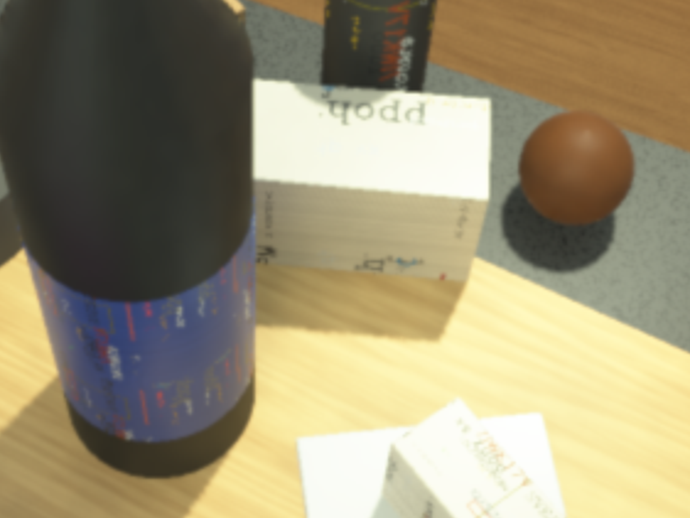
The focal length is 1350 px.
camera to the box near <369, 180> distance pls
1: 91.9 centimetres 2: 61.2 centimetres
2
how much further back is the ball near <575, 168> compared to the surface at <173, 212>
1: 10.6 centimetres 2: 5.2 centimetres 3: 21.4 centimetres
3
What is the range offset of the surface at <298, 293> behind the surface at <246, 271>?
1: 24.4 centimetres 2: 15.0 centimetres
2
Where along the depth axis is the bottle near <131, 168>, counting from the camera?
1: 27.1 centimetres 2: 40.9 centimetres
2
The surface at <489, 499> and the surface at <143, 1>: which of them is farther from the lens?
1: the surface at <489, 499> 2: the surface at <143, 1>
1
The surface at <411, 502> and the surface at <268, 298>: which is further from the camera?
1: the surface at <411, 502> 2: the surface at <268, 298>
2
